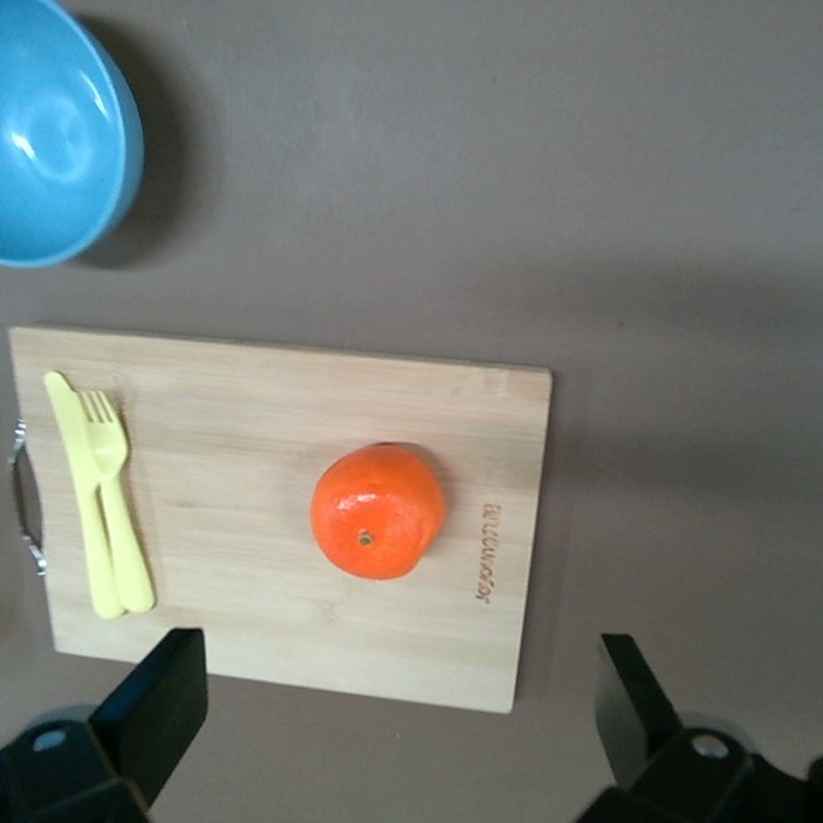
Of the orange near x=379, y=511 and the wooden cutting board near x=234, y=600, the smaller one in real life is the orange.
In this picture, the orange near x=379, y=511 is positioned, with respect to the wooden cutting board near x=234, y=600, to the right.
